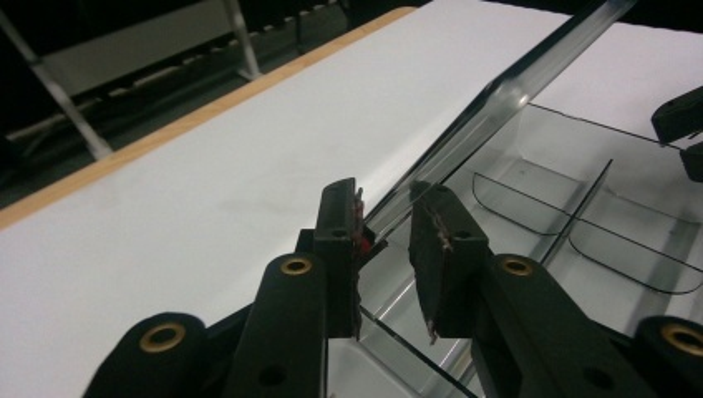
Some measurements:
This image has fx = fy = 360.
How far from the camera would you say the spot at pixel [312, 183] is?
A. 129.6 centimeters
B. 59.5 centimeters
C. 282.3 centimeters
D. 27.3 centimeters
D
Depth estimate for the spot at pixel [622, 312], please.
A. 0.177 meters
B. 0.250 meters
A
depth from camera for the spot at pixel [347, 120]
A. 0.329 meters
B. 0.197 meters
A
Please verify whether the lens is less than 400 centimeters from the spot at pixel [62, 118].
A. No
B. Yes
B
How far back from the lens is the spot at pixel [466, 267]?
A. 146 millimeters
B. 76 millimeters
B
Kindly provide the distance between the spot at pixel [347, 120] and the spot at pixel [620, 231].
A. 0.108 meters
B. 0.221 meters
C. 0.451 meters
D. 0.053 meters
B
